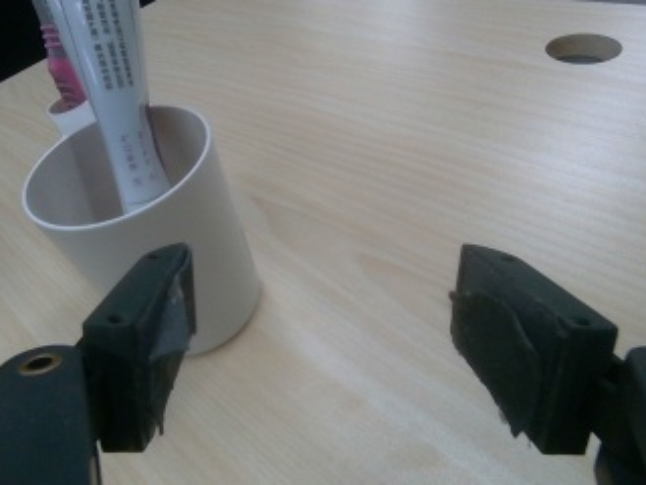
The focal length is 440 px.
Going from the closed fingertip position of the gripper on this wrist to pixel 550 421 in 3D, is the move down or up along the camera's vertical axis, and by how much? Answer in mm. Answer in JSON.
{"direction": "down", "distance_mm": 23}

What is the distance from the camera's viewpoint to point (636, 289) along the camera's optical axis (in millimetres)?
210

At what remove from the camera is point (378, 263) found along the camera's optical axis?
0.24 meters

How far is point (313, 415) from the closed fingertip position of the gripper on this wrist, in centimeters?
10.0

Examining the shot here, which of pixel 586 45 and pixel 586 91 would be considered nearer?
pixel 586 91

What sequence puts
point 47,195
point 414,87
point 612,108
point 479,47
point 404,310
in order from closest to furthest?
point 47,195 → point 404,310 → point 612,108 → point 414,87 → point 479,47

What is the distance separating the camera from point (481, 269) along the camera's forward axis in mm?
92

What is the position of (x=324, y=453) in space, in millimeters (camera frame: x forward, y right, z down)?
(176, 0, 85)

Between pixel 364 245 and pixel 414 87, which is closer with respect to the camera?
pixel 364 245

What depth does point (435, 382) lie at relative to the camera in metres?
0.19

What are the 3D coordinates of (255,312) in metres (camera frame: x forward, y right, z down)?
(0.226, -0.035, 0.036)

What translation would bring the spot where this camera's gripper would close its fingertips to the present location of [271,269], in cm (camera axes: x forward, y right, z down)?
(13.1, -2.8, 0.9)

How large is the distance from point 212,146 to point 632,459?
147 mm

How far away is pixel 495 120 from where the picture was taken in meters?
0.31

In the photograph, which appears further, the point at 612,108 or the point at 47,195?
the point at 612,108

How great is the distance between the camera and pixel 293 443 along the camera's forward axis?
180mm

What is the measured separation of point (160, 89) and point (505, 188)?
12.67 inches

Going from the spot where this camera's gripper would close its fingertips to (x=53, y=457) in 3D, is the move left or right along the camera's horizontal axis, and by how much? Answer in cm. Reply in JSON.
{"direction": "left", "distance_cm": 2.9}

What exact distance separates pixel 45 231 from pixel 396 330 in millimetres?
153

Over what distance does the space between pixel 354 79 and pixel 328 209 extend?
0.502 feet

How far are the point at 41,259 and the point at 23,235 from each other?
0.04m

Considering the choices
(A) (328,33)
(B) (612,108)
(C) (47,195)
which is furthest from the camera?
(A) (328,33)

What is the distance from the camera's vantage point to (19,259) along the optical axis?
0.28 metres

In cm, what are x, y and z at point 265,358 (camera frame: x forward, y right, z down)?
(20.7, -2.8, 5.5)

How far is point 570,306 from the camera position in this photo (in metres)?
0.07

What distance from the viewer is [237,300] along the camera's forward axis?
0.20 m

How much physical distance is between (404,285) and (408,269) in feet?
0.04
